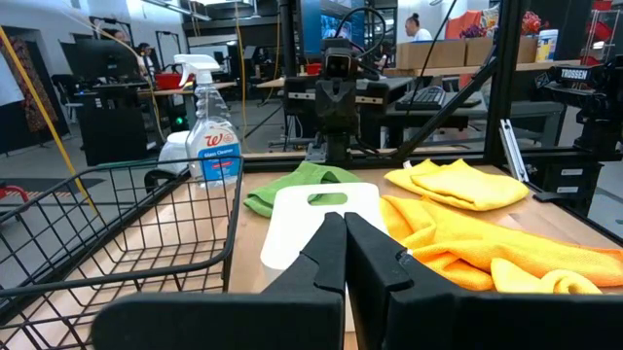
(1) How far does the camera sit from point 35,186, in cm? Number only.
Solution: 329.4
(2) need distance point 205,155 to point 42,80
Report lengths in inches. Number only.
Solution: 214.6
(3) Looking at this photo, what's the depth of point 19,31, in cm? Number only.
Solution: 427.2
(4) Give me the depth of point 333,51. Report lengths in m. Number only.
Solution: 0.586
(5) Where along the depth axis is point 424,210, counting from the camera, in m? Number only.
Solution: 0.458
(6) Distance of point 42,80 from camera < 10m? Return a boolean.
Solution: True
